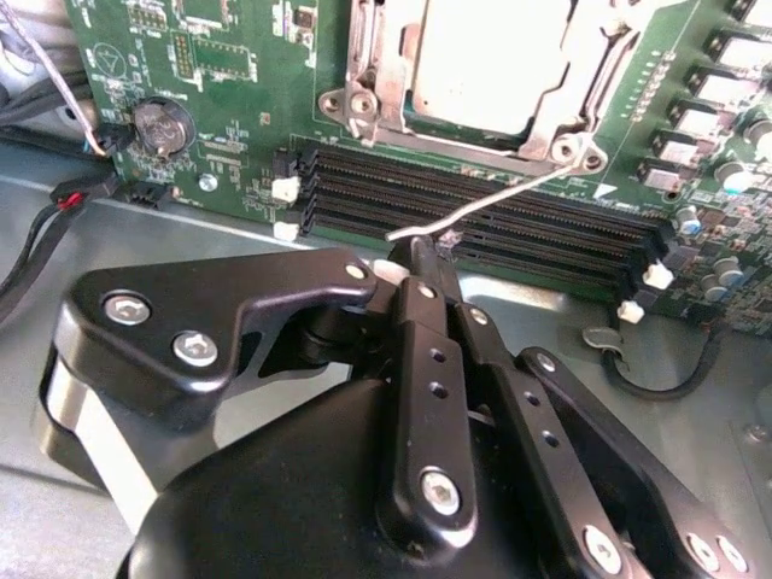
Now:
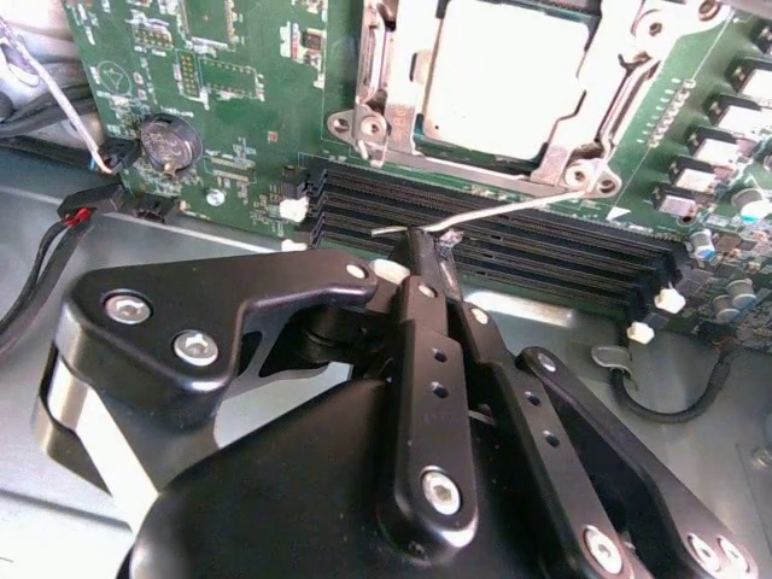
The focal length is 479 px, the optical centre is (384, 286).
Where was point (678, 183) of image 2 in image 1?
[662, 156]
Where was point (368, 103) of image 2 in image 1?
[358, 80]
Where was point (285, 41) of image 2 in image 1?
[277, 20]
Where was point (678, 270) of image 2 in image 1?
[665, 245]
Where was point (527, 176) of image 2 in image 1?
[515, 152]
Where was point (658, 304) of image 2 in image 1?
[646, 281]
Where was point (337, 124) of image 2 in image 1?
[328, 104]
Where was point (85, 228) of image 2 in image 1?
[77, 211]
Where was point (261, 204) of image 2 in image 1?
[253, 189]
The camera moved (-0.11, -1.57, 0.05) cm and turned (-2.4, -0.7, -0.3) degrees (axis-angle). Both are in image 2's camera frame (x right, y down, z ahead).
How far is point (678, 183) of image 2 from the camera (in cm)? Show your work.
Same point in image 1: (662, 156)
Lens distortion: small
Corrected for the turn = (662, 156) rotated by (2.4, 0.7, 0.3) degrees = (674, 135)
Disparity in y = 135 - 183 = -48 px
Pixels from centre = 135 - 286 = -151 px
Depth = (focal length × move down - pixels from centre × move ahead) / disparity = (479 × (-1.57) - (-151) × 0.05) / (-48) = (-752.03 - (-7.55)) / (-48) = -744.48 / (-48) = 15.5 cm
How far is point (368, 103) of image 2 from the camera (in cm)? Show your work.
Same point in image 1: (358, 80)
Lens distortion: small
Corrected for the turn = (358, 80) rotated by (2.4, 0.7, 0.3) degrees = (365, 56)
Disparity in y = 56 - 103 = -47 px
Pixels from centre = 56 - 286 = -230 px
Depth = (focal length × move down - pixels from centre × move ahead) / disparity = (479 × (-1.57) - (-230) × 0.05) / (-47) = (-752.03 - (-11.5)) / (-47) = -740.53 / (-47) = 15.8 cm
